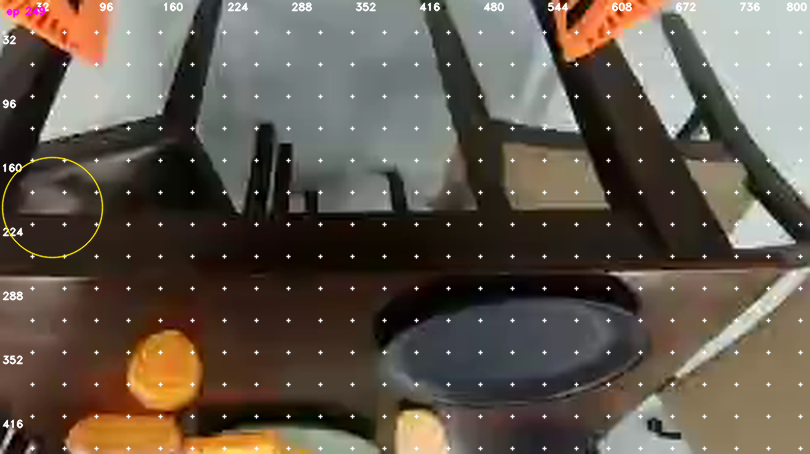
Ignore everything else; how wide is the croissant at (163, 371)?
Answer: 6.7 cm
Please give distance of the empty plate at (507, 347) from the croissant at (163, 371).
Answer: 32.1 cm
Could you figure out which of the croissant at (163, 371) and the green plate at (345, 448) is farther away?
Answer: the green plate
